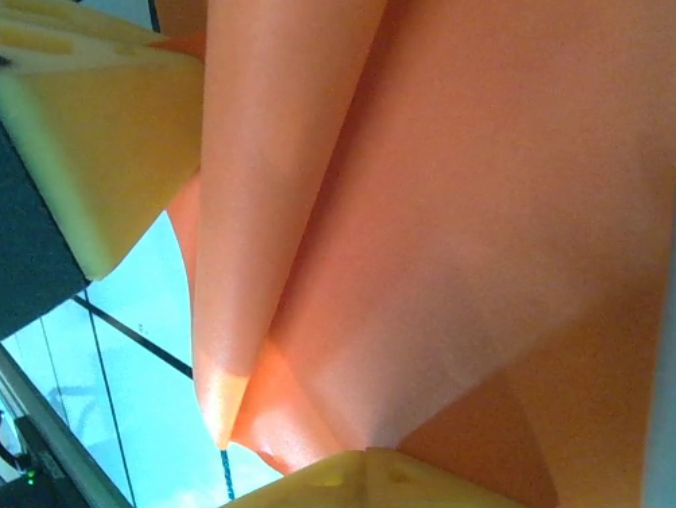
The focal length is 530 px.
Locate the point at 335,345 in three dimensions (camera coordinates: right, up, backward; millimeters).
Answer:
(0, -16, -92)

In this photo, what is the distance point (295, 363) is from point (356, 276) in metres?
0.03

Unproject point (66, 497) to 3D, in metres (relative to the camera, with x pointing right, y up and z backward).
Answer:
(-0.177, -0.159, -0.340)

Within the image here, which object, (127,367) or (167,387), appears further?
(127,367)

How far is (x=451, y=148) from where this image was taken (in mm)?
65

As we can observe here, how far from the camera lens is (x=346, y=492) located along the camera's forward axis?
0.07 meters

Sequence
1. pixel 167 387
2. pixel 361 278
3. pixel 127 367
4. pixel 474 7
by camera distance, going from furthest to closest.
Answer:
pixel 127 367, pixel 167 387, pixel 361 278, pixel 474 7

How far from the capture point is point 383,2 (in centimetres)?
5.8

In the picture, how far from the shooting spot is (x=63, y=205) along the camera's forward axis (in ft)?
0.26

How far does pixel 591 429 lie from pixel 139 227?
0.244ft

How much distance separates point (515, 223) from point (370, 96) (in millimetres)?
26

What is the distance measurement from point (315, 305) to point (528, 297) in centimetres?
4.2

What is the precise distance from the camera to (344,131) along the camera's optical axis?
0.08 meters

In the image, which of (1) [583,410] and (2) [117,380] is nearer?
(1) [583,410]

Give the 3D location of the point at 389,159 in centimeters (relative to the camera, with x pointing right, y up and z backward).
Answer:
(0.7, 1.3, -7.3)

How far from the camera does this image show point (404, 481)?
0.08 metres

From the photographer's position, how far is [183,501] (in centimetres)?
18.2

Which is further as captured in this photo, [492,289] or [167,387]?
[167,387]

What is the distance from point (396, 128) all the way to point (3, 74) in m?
0.05

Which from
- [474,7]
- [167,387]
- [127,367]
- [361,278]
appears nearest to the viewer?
[474,7]

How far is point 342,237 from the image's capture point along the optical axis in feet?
0.28

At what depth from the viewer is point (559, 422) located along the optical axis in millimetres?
62
